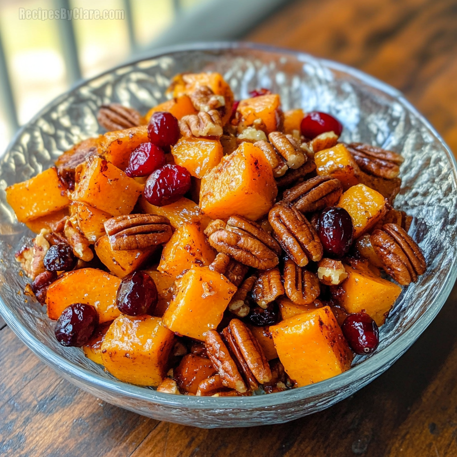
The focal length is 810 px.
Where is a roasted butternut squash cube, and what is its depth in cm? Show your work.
Position in the image: (311, 346)
Opposite edges: (281, 321), (344, 371)
Size in the image = √((344 - 281)² + (371 - 321)²) = 80 px
Physical size ≈ 3.1 cm
Depth = focal length · physical size / size in the image = 810 · 3.1 / 80 = 31.4 cm
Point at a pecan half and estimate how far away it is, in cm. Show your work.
Position in the image: (137, 231)
Opposite edges: (106, 233), (171, 229)
Size in the image = √((171 - 106)² + (233 - 229)²) = 65 px
Physical size ≈ 2.7 cm
Depth = focal length · physical size / size in the image = 810 · 2.7 / 65 = 33.6 cm
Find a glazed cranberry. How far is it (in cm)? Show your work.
Position in the image: (335, 231)
Opposite edges: (332, 206), (338, 257)
Size in the image = √((338 - 332)² + (257 - 206)²) = 51 px
Physical size ≈ 2.1 cm
Depth = focal length · physical size / size in the image = 810 · 2.1 / 51 = 33.4 cm
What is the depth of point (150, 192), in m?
0.344
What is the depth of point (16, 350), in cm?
36.7
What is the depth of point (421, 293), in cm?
34.4
